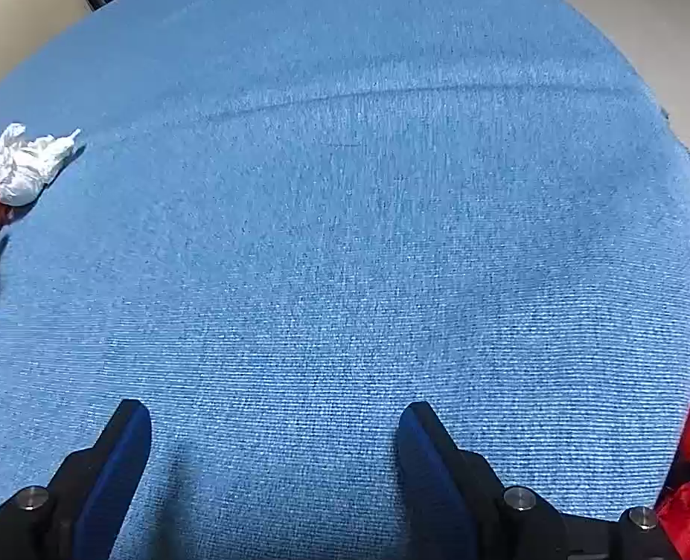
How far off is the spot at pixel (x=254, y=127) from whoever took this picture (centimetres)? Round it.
25
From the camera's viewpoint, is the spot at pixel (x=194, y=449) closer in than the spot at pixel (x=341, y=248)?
yes
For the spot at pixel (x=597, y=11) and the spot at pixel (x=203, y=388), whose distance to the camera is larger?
spot at pixel (x=597, y=11)
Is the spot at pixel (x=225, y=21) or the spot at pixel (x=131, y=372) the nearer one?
spot at pixel (x=131, y=372)
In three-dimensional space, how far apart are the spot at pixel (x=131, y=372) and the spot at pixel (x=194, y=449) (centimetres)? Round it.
5
